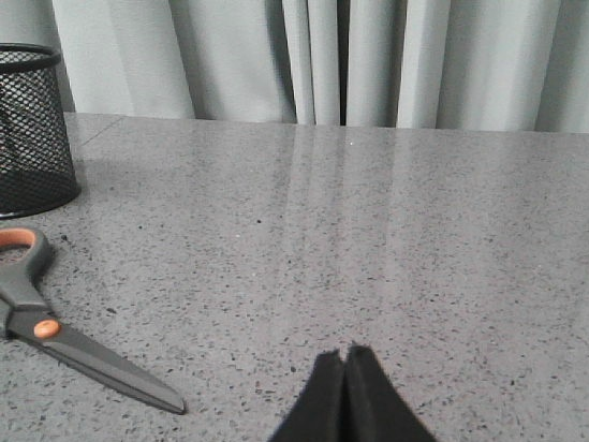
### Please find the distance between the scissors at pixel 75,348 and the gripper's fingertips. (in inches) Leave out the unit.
6.4

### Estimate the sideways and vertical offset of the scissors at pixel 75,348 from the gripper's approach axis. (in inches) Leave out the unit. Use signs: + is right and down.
[-4.6, 2.0]

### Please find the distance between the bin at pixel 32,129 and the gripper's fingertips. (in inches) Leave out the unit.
12.5

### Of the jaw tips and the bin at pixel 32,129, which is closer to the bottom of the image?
the jaw tips

